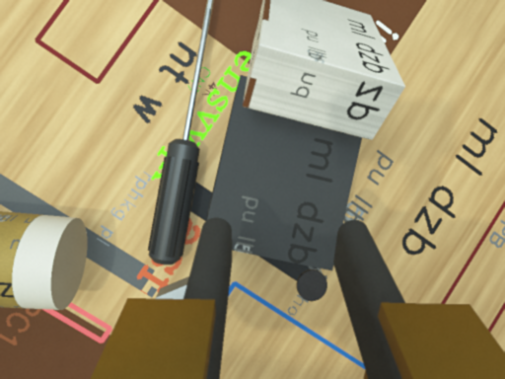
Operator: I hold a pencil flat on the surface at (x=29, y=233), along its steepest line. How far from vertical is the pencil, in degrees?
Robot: 45
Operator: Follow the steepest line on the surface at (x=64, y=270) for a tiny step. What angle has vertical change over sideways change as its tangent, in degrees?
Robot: 90
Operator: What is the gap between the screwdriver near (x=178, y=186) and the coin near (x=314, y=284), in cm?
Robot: 6.7
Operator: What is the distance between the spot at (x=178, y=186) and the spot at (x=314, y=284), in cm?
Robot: 9.6
